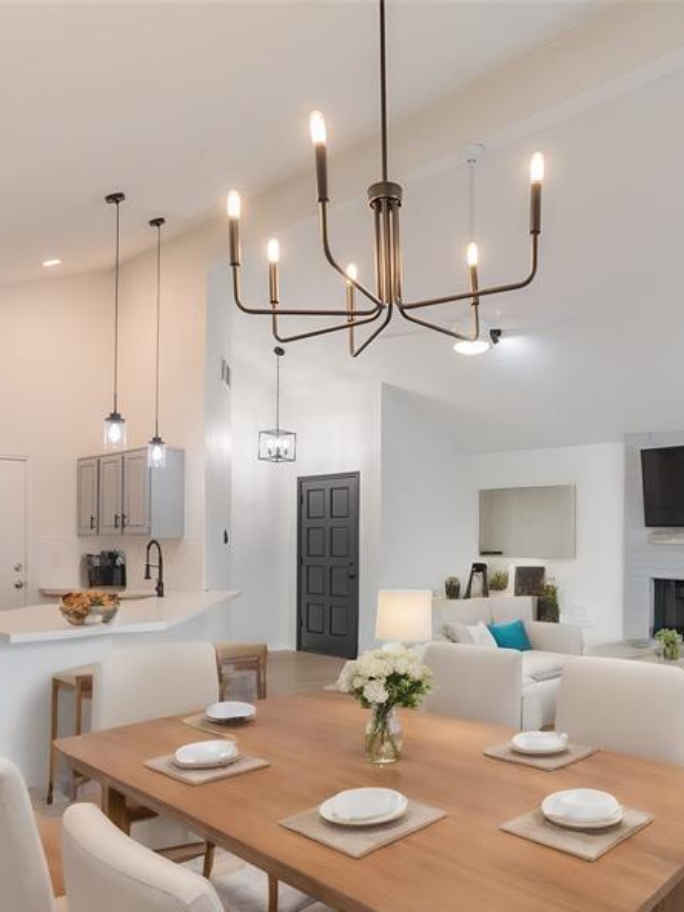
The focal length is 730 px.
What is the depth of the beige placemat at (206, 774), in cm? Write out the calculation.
Opposite edges: (145, 766), (269, 765)
True size ≈ 31.5 cm
Size in pixels = √((269 − 145)² + (766 − 765)²) = 124 px
Distance = focal length × true size ÷ size in pixels = 730 × 31.5 ÷ 124 = 185.4 cm
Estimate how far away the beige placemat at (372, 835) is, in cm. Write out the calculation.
Opposite edges: (281, 826), (445, 813)
True size ≈ 33.1 cm
Size in pixels = √((445 − 281)² + (826 − 813)²) = 165 px
Distance = focal length × true size ÷ size in pixels = 730 × 33.1 ÷ 165 = 146.4 cm
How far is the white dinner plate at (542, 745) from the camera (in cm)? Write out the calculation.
Opposite edges: (508, 744), (569, 744)
True size ≈ 16.7 cm
Size in pixels = 569 − 508 = 61 px
Distance = focal length × true size ÷ size in pixels = 730 × 16.7 ÷ 61 = 199.9 cm
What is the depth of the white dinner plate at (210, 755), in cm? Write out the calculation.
Opposite edges: (172, 758), (239, 751)
True size ≈ 17.6 cm
Size in pixels = √((239 − 172)² + (758 − 751)²) = 67 px
Distance = focal length × true size ÷ size in pixels = 730 × 17.6 ÷ 67 = 191.8 cm
